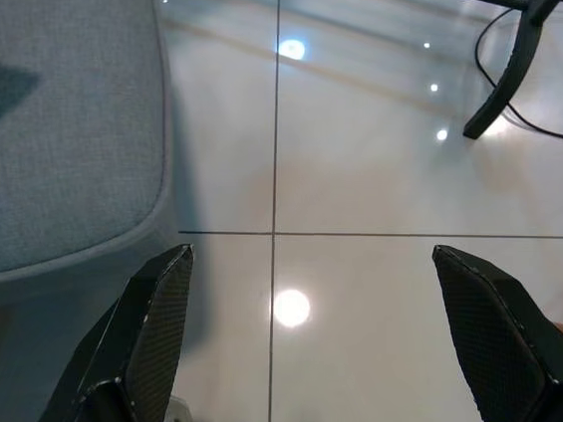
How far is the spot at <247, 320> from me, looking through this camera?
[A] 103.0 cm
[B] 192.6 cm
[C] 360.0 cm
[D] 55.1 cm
D
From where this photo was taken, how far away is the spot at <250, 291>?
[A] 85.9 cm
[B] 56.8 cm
B
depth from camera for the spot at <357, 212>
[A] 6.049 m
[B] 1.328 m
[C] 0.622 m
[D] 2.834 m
C
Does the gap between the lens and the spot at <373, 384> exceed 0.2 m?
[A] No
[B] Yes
B
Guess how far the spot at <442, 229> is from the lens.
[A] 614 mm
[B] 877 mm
A
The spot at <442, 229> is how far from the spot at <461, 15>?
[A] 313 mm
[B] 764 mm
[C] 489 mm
C
